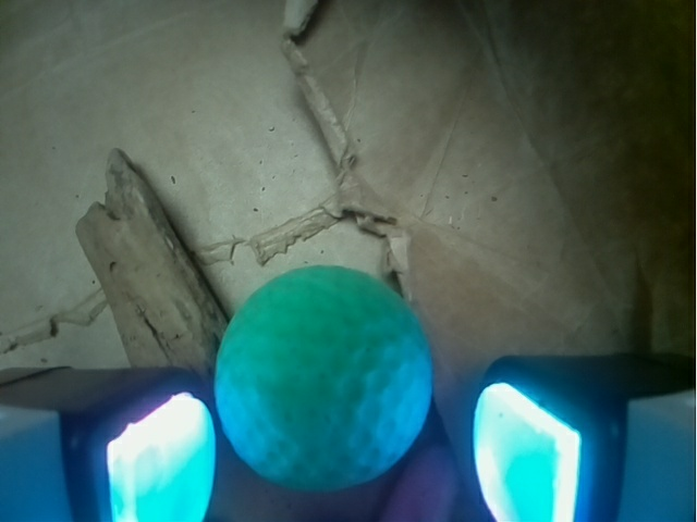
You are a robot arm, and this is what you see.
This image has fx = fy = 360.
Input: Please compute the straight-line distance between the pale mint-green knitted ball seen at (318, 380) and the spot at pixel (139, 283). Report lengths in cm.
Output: 4.3
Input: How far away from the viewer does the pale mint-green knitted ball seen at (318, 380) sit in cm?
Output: 5.3
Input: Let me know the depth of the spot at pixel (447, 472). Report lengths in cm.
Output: 7.7
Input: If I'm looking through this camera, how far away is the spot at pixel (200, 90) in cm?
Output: 8.8
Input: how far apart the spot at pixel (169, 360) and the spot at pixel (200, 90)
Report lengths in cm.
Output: 6.5
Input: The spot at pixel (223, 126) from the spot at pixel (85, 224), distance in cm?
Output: 3.9
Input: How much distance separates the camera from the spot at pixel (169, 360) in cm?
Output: 7.2
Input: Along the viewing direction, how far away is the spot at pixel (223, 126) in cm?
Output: 8.8
